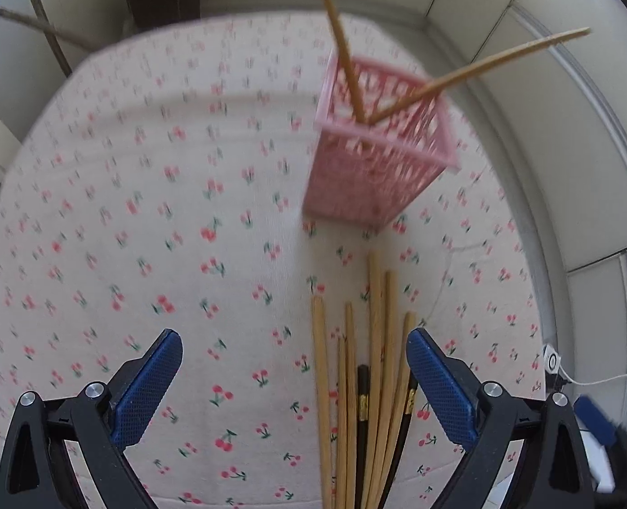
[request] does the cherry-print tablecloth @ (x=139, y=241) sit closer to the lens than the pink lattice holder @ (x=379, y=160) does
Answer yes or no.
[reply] No.
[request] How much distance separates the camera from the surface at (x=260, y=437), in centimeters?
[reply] 16.0
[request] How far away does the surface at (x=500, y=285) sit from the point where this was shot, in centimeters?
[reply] 22.6
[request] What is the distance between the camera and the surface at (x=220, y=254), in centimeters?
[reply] 19.3
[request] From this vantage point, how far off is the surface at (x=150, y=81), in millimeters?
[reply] 228
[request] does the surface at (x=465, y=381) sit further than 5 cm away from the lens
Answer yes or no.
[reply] Yes.
